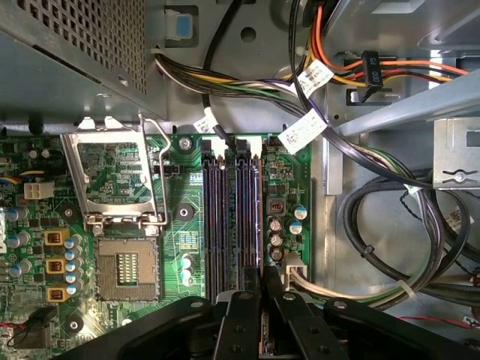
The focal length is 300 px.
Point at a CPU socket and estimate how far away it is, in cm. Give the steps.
Location: (127, 270)
Opposite edges: (96, 269), (158, 269)
Size in the image = 158 − 96 = 62 px
Physical size ≈ 4.1 cm
Distance = focal length × physical size / size in the image = 300 × 4.1 / 62 = 19.8 cm
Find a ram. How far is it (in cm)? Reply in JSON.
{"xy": [258, 217], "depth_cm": 18.0}
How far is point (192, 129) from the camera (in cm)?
19.4
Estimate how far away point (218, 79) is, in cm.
18.1
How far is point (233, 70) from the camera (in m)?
0.192
